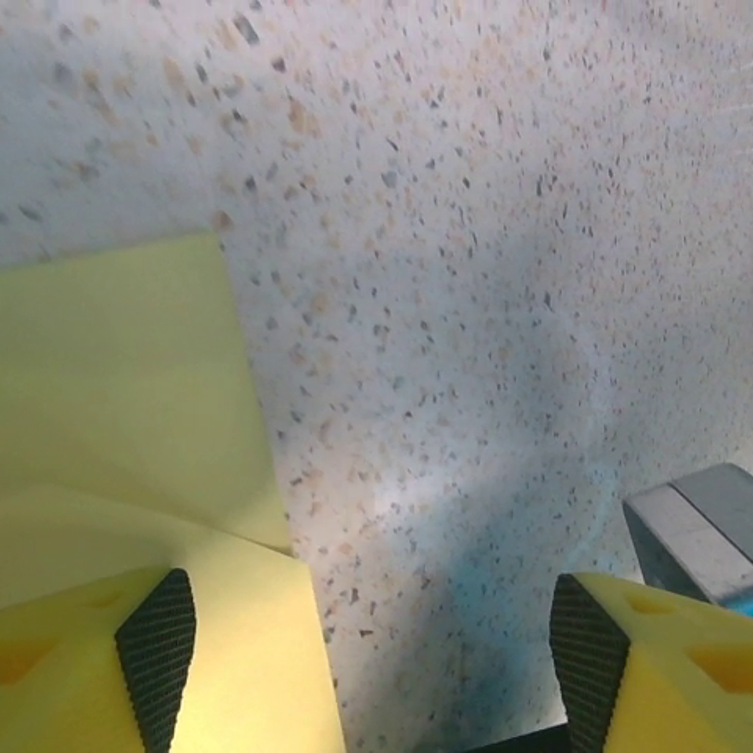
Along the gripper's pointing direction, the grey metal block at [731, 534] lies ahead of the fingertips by 1.4 cm.
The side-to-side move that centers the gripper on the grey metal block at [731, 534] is 6.2 cm to the right.
